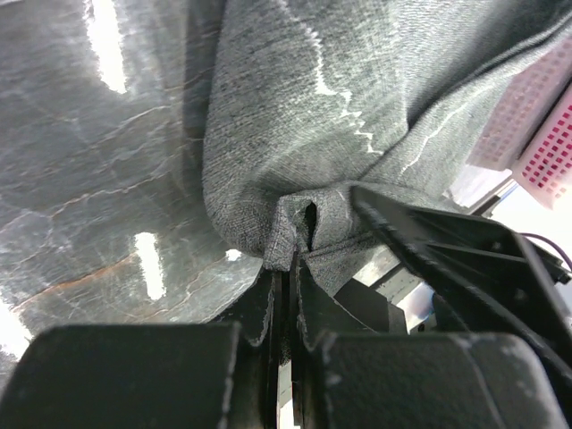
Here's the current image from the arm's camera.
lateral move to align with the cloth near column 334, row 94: 16 mm right
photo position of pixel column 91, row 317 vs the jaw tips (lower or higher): lower
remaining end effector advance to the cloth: 23 mm
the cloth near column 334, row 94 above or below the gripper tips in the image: above
